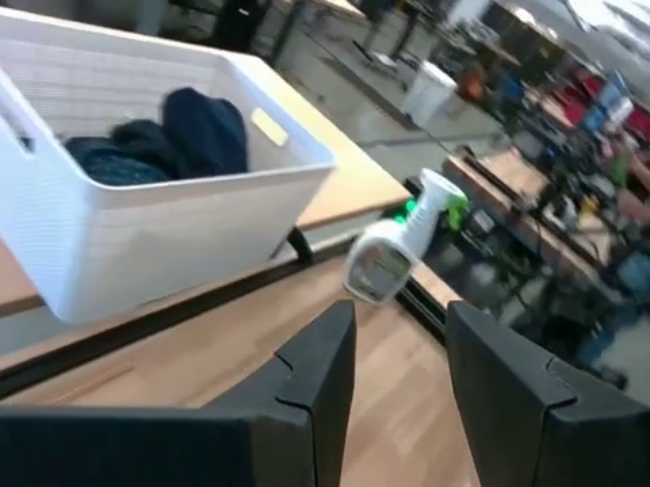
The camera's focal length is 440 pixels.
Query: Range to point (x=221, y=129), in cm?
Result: ~59.7cm
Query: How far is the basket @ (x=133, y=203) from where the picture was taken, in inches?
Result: ~16.4in
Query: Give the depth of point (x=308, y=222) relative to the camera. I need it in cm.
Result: ~91.1cm
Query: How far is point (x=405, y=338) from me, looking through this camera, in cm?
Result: ~77.3cm
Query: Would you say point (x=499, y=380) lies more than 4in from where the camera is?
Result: no
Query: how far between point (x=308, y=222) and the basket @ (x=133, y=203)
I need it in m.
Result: ~0.514m
